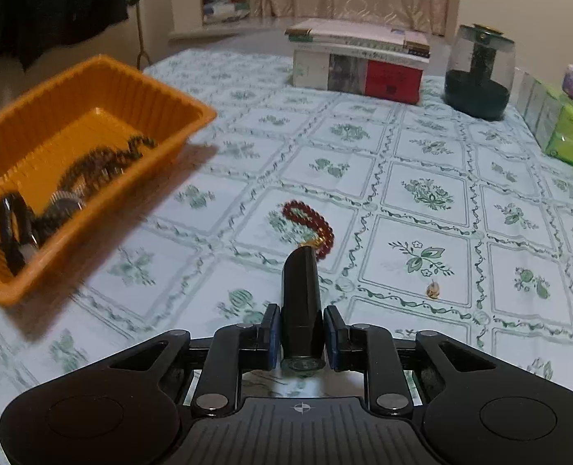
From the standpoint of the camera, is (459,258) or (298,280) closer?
(298,280)

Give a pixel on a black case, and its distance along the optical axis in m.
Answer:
(301, 297), 0.143 m

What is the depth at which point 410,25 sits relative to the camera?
1.52 m

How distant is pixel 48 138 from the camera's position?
27.7 cm

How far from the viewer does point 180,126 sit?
309 mm

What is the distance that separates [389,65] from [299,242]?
0.37 metres

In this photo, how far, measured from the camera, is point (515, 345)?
0.15 metres

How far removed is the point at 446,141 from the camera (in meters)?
0.33

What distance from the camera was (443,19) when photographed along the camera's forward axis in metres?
1.36

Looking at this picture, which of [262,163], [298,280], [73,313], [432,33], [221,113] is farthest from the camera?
[432,33]

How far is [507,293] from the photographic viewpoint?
181 millimetres

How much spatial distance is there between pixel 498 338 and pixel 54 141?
471mm

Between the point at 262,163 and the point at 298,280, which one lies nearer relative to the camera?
the point at 298,280

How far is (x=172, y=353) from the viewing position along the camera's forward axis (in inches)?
2.94

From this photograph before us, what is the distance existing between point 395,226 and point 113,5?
112.4 centimetres

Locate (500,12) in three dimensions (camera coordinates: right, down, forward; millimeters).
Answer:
(846, -903, 766)

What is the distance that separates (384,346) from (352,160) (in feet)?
0.84

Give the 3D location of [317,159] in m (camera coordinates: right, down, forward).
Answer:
(0.032, -0.076, 0.311)
